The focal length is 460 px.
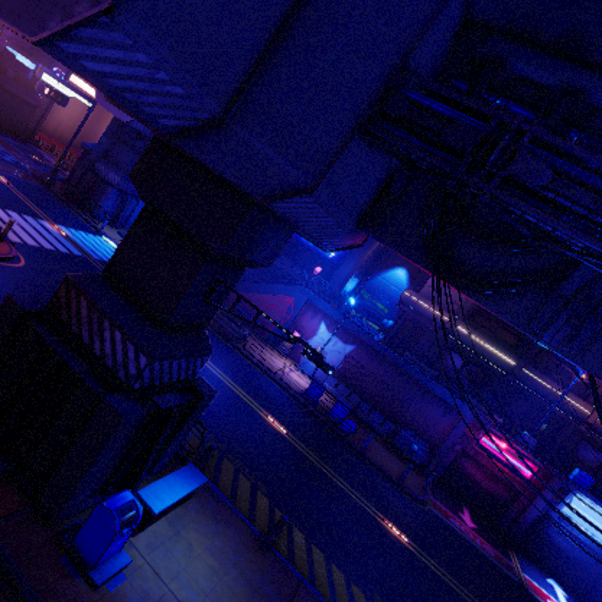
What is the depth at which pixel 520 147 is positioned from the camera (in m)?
7.52

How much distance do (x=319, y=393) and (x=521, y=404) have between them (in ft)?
54.4

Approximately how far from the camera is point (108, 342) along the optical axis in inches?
369

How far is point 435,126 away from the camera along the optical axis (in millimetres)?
7926

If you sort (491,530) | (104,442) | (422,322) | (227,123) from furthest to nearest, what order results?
(422,322)
(491,530)
(104,442)
(227,123)

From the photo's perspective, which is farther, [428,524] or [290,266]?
[290,266]

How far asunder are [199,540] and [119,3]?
1116 cm

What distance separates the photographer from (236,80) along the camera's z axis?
22.5 feet

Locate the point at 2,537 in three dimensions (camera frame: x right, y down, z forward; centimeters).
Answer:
(-529, 414, 787)

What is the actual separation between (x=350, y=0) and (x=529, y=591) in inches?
1043

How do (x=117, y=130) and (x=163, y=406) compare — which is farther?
(x=117, y=130)

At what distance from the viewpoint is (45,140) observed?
45110mm

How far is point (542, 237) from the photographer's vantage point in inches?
325

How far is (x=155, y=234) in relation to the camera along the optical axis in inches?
386

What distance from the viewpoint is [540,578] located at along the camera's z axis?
26912 millimetres

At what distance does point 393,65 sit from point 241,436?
46.6 ft

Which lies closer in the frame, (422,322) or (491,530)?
(491,530)

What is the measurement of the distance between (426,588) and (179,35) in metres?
18.7

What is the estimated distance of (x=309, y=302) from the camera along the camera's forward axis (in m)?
33.1

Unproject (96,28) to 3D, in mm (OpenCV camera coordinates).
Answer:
(-2302, -3068, 4713)

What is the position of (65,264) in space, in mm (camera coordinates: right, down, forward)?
(-11620, -1820, 21353)

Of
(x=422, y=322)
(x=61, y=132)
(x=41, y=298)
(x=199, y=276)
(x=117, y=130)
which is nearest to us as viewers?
(x=199, y=276)

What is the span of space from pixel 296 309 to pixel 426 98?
2526cm
